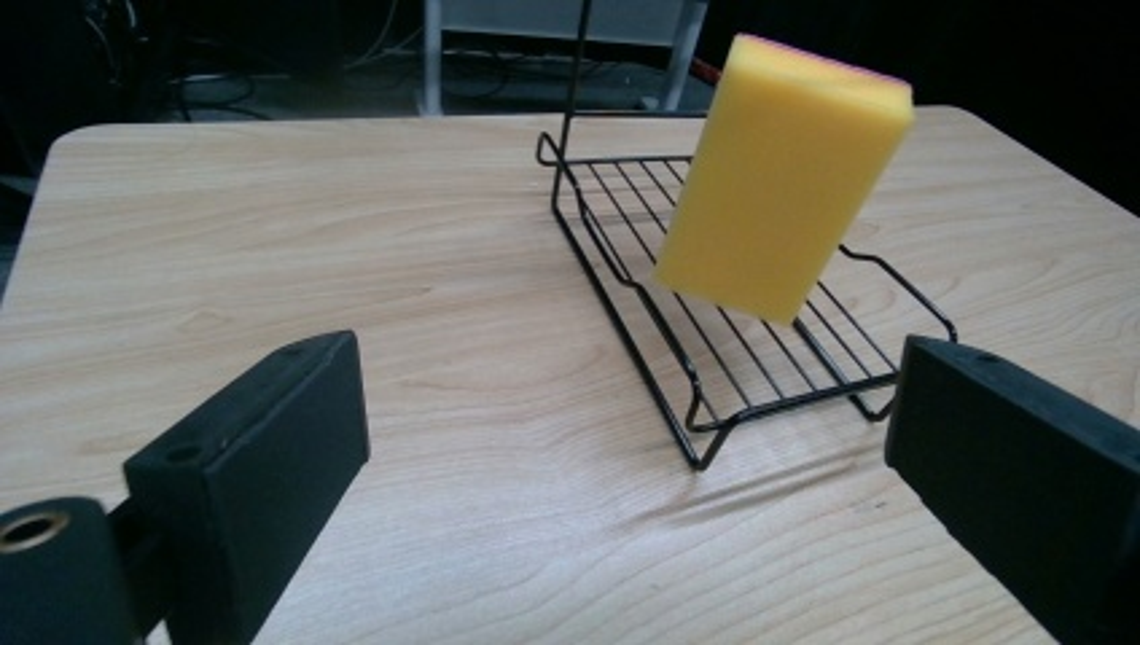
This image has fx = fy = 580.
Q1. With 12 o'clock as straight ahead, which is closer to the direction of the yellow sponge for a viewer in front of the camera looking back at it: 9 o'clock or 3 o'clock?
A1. 9 o'clock

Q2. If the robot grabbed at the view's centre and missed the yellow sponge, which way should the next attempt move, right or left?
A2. right

